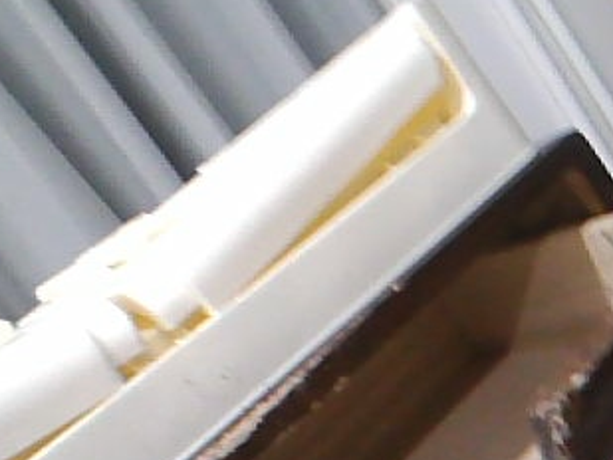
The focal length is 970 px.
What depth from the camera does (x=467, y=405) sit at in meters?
0.42

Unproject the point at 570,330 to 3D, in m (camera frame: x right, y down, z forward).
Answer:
(0.110, 0.042, 0.399)

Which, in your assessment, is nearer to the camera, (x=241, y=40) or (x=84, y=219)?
(x=84, y=219)

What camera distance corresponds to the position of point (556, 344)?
1.346ft

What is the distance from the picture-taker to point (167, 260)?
0.31 m

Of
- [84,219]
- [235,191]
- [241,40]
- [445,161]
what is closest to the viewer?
[235,191]

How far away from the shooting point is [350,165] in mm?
328

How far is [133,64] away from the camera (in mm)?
890

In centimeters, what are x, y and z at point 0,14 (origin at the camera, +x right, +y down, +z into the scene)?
(-24.9, -17.6, 83.4)

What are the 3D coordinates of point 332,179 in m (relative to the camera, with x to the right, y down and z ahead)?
(0.009, -0.017, 0.324)

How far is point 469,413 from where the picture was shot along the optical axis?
412 millimetres

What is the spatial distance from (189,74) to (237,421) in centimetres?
68.6

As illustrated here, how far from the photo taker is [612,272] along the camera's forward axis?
36.3cm

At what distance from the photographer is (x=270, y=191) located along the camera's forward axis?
0.32 metres

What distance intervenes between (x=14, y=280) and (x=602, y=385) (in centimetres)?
67.3

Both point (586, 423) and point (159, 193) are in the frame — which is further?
point (159, 193)

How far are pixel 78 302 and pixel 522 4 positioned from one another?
91.7 cm

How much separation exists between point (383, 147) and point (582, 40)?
0.90 m

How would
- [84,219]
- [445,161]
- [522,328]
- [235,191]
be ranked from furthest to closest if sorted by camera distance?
[84,219] → [522,328] → [445,161] → [235,191]

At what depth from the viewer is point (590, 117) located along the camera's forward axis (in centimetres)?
113.5

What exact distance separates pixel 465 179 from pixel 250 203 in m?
0.08

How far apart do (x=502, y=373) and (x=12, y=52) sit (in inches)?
22.30

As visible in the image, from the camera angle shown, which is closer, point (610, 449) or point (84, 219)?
point (610, 449)
